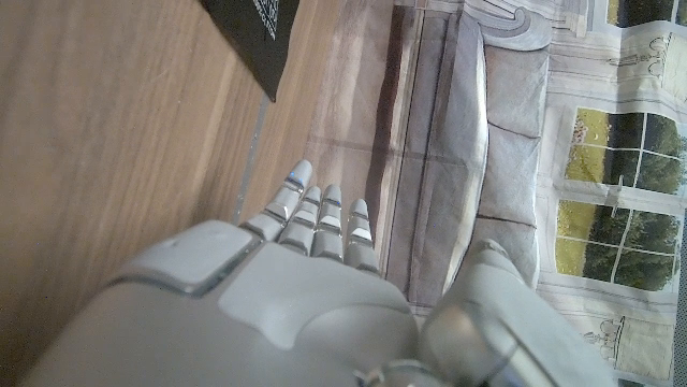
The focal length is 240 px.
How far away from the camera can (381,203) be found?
1.702ft

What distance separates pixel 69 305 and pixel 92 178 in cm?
5.3

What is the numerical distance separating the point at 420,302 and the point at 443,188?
9.12 inches

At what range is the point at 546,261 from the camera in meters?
0.513

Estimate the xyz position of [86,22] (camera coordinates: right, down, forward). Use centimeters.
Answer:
(-9.7, -6.2, 8.8)

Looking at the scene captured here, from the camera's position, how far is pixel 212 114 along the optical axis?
0.574 ft

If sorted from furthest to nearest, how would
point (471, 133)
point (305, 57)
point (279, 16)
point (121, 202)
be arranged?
1. point (471, 133)
2. point (305, 57)
3. point (279, 16)
4. point (121, 202)

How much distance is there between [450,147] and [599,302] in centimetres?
46.4

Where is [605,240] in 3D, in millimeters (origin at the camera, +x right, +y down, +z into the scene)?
(563, 77, 519)

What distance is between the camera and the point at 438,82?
0.508m

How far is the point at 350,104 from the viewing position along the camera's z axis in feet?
1.743

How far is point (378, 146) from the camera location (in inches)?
20.62

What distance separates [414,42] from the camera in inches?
20.43

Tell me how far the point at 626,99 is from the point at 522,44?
24.5cm

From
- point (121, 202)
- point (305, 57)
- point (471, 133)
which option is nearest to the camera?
point (121, 202)

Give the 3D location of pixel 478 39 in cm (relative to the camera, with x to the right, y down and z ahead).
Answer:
(28.3, -32.7, 51.8)

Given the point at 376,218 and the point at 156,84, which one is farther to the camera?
the point at 376,218

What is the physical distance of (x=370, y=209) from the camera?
51.8 centimetres

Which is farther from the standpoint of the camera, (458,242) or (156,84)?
(458,242)

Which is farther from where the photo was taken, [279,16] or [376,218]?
[376,218]

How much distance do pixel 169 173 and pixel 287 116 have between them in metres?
0.228

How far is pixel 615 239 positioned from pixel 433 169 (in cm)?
41.8

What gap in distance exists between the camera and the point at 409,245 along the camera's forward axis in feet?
1.695
